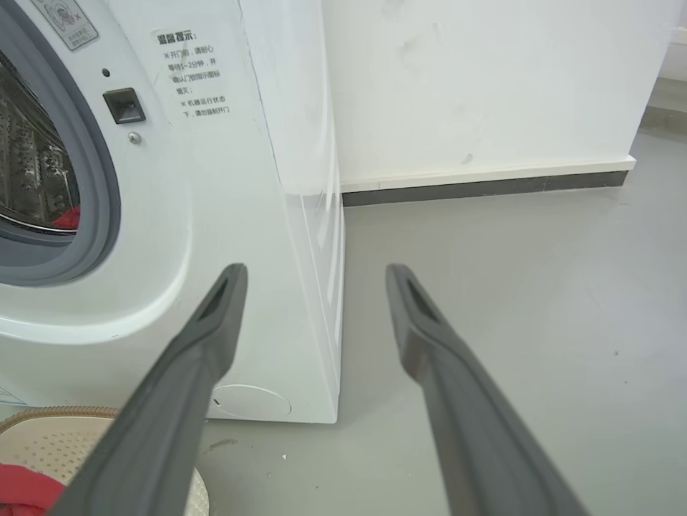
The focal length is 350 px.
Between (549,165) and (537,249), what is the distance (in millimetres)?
228

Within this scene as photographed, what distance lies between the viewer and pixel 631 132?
2.688ft

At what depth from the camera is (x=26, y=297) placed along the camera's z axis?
1.229ft

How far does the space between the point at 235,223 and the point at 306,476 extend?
40.1cm

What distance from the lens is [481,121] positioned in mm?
814

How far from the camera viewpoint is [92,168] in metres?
0.256

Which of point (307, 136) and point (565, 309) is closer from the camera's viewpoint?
point (307, 136)

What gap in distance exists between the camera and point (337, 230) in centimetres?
69.9

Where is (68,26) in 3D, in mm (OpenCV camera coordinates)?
(-169, -143, 194)

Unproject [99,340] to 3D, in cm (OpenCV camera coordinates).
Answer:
(-28.9, 9.7, 38.9)

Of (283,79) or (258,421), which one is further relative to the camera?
(258,421)

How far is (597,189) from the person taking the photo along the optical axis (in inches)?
36.50

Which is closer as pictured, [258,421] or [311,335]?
[311,335]

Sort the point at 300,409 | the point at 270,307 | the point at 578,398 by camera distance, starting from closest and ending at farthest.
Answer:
the point at 270,307
the point at 300,409
the point at 578,398

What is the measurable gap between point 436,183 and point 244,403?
687mm

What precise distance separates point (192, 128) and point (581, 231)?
2.837 ft

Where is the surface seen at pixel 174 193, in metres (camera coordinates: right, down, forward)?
(-0.135, -0.052, 0.270)

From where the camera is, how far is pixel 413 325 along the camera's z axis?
9.1 cm

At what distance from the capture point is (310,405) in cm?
47.9

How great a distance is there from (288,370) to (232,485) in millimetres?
221

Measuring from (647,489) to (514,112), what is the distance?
69.9 centimetres

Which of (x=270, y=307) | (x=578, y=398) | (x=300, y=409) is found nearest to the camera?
(x=270, y=307)

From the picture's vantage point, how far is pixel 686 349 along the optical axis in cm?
59.2
